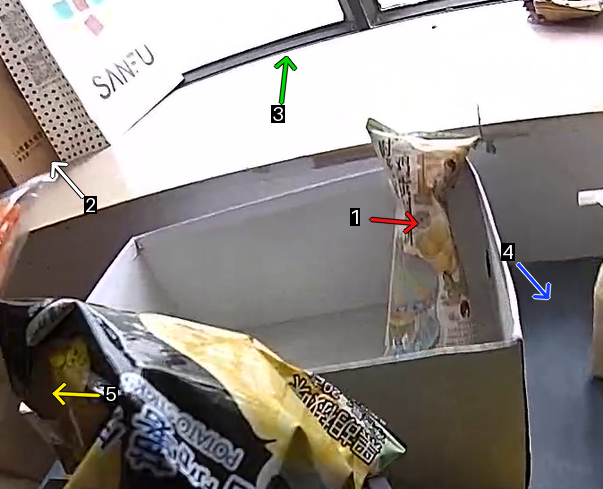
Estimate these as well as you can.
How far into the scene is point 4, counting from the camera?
About 40 cm.
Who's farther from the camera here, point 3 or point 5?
Point 3 is deeper.
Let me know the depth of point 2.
That's 84 cm.
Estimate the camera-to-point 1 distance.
That's 34 cm.
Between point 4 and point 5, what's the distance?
roughly 39 cm
